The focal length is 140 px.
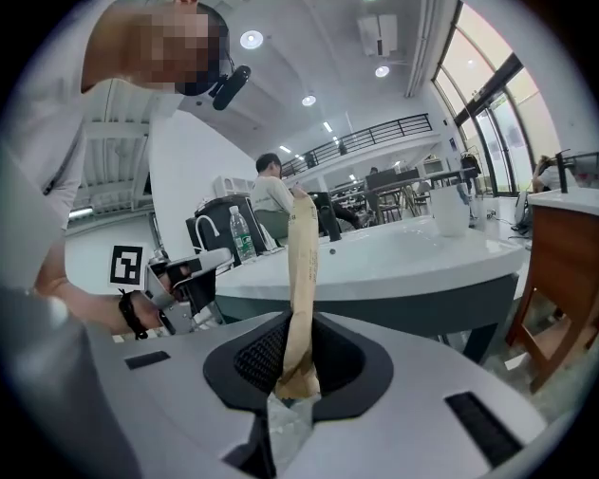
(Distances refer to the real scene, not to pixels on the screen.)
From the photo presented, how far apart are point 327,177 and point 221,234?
18.608 feet

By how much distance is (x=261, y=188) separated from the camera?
0.96 metres

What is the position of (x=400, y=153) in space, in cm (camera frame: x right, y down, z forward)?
(392.2, -341.2, 444.7)

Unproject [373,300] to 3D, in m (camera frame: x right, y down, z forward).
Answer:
(0.093, 0.076, 0.160)

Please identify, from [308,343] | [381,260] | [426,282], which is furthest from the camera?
[381,260]

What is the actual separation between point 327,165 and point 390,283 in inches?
246.22

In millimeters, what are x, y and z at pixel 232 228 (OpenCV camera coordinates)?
(-250, -43, 505)

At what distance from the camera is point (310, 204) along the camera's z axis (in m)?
0.11

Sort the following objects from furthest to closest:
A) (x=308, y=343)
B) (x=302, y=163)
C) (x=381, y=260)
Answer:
(x=302, y=163), (x=381, y=260), (x=308, y=343)

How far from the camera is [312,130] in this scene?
5457mm

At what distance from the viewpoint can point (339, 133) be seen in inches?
215.48

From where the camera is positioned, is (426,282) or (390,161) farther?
(390,161)

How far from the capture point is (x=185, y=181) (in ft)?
6.62

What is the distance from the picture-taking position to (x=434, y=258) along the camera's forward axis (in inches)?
6.00

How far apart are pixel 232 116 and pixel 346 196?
216.63 inches

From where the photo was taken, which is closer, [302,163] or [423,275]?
[423,275]

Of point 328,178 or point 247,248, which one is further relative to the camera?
point 328,178

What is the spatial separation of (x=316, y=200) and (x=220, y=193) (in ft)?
8.91

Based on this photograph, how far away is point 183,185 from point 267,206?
2.14 metres

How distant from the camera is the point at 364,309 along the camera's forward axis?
169 mm

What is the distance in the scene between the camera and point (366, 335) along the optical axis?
66mm

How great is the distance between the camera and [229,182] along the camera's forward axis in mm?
2602

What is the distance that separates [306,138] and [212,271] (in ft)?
23.97
